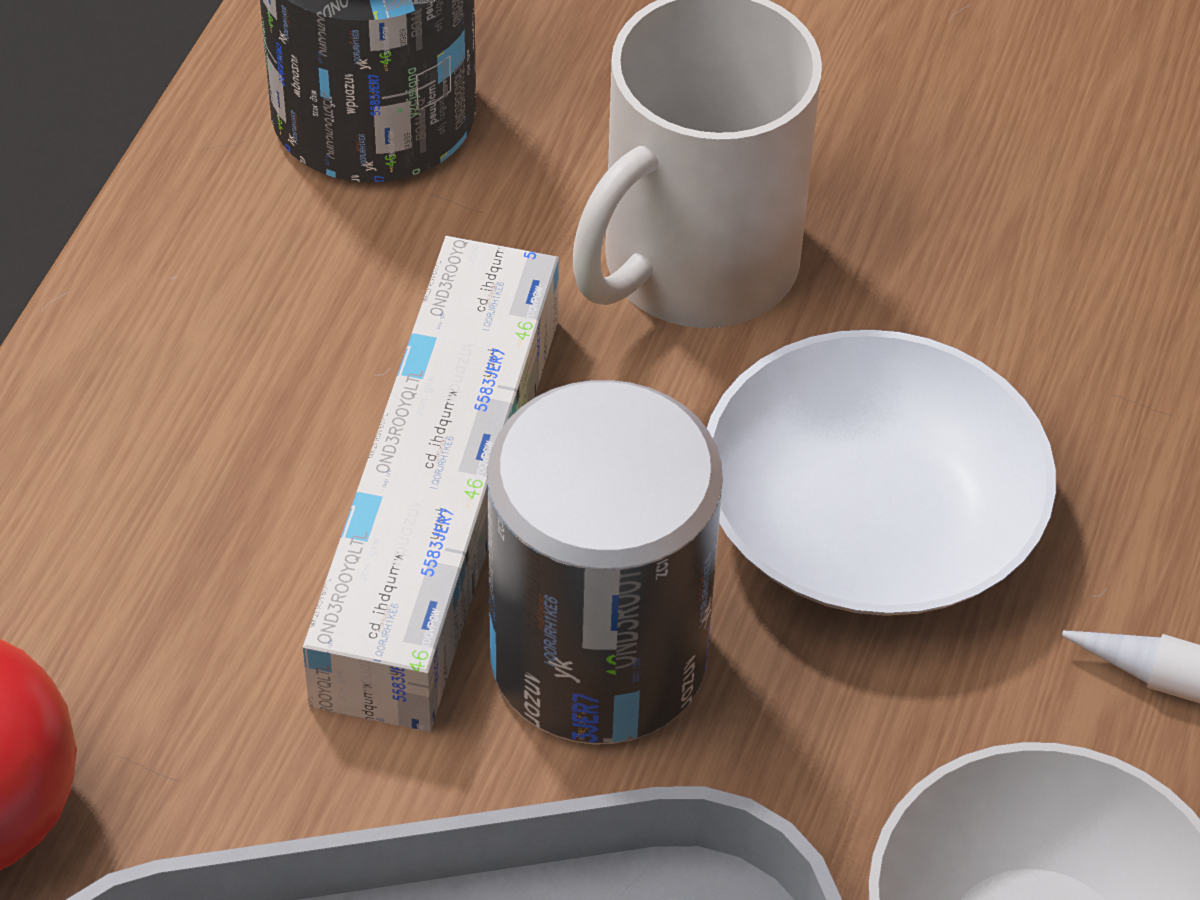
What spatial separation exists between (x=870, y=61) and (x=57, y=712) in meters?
0.45

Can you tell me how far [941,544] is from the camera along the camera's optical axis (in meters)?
1.06

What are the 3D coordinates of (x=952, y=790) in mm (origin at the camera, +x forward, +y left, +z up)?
(971, -113, -109)

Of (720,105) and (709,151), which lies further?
(720,105)

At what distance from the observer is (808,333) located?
1.12 metres

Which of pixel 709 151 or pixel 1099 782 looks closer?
pixel 1099 782

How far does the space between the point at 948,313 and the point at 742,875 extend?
10.08 inches

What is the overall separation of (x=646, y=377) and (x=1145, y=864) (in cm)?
26.4

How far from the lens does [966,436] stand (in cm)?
108.4

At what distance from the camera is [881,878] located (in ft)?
3.10

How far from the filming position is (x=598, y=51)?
3.977 ft

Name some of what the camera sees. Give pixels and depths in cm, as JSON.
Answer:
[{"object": "box", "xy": [430, 487], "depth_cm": 103.1}, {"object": "mug", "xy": [698, 190], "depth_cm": 106.6}]

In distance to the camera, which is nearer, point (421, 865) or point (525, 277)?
point (421, 865)

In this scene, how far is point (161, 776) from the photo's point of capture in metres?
1.00

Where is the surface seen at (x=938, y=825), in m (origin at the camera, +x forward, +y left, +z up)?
(0.972, -0.109, -0.121)

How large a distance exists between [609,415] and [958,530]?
168 mm

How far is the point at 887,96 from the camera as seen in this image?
1.20 metres

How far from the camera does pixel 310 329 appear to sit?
112.1 centimetres
